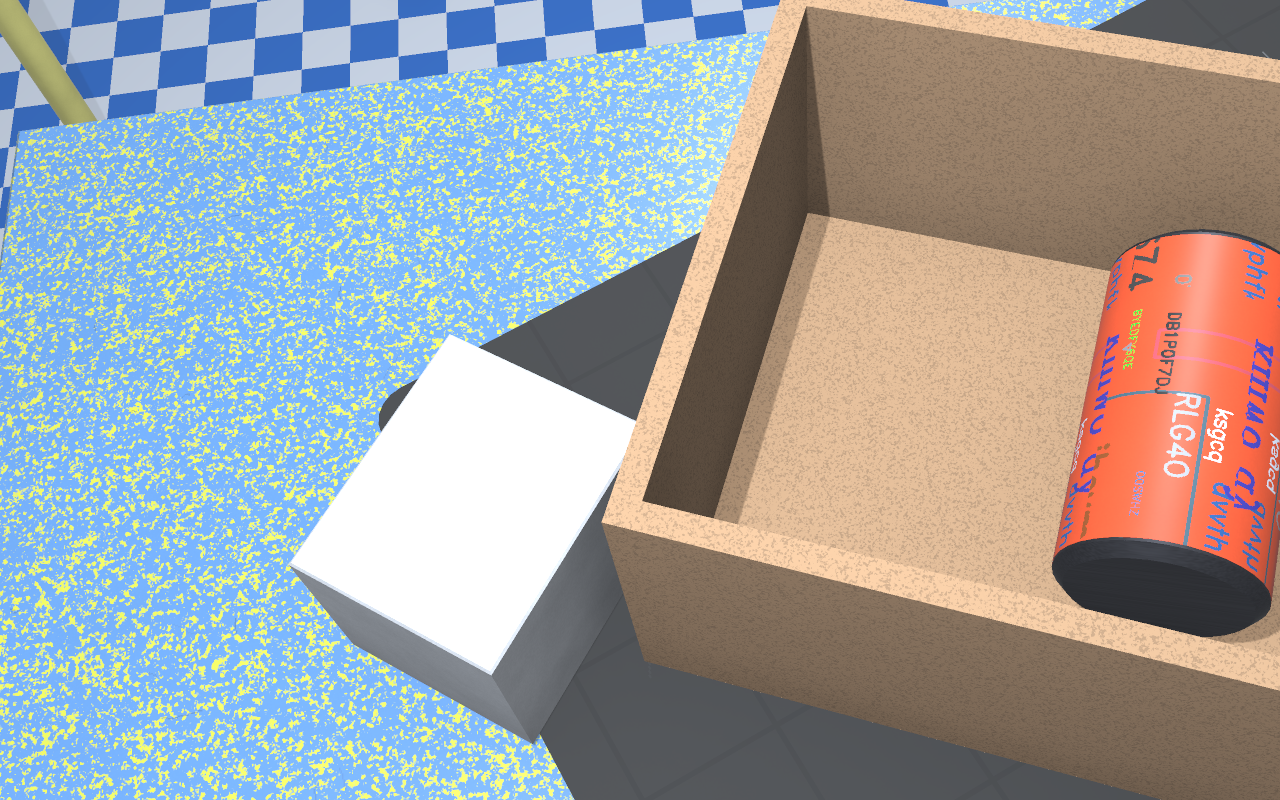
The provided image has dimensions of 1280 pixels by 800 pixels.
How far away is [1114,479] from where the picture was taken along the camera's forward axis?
0.471 m

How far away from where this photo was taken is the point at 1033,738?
46.9 cm

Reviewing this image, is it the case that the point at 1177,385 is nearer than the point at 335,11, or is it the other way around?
the point at 1177,385

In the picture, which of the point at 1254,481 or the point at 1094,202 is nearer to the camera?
the point at 1254,481

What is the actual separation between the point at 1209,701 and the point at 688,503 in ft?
0.548

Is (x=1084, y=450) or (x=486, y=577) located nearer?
(x=486, y=577)

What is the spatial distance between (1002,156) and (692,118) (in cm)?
14.9

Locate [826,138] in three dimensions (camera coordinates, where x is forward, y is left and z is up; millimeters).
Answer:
(554, -68, 95)

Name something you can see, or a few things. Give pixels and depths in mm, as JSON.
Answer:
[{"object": "can", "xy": [1180, 439], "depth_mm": 467}]

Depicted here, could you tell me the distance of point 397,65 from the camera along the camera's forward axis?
1.576 m

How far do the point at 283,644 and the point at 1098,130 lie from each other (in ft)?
1.090

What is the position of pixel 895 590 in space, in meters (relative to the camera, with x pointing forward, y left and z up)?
(0.399, -0.067, -0.050)

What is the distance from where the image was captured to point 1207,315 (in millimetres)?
485

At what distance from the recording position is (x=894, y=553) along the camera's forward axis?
52.8cm

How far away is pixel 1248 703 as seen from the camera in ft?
1.282

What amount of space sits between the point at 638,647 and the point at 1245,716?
0.203 m

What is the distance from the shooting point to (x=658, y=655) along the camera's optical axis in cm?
51.2

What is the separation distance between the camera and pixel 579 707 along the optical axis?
1.696 feet
